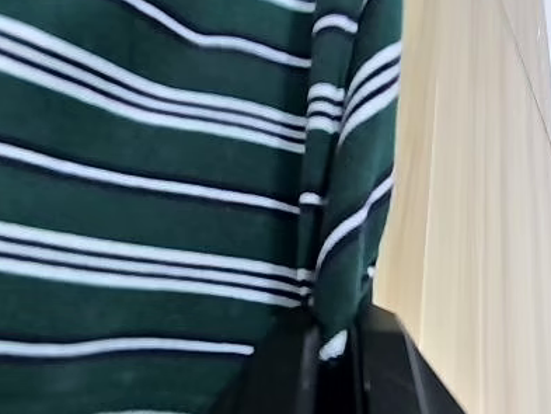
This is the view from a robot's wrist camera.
pixel 244,0 → the striped cloth near 93,202 length (cm): 7
pixel 167,77 depth (from camera) (cm): 12
viewer distance to the striped cloth near 93,202 (cm): 10
